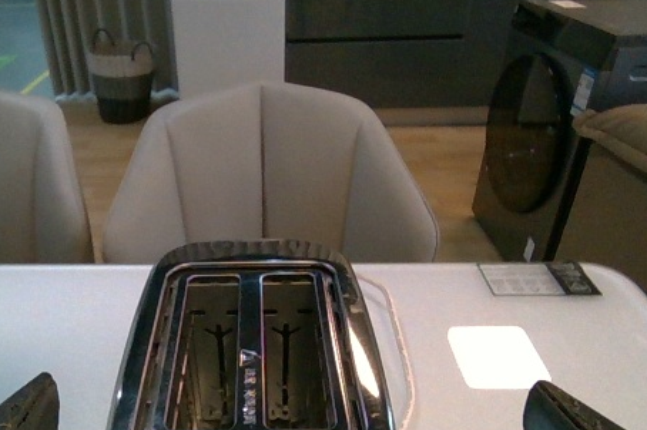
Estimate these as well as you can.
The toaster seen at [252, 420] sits 204 millimetres from the gripper's fingertips.
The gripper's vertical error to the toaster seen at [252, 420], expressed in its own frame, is 147 millimetres down.
